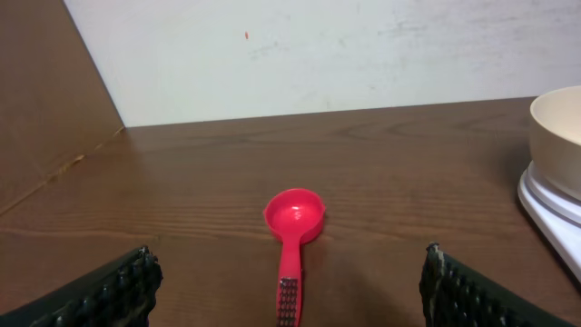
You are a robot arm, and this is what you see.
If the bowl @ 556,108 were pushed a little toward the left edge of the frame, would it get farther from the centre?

no

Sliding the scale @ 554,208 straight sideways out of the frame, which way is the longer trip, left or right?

left

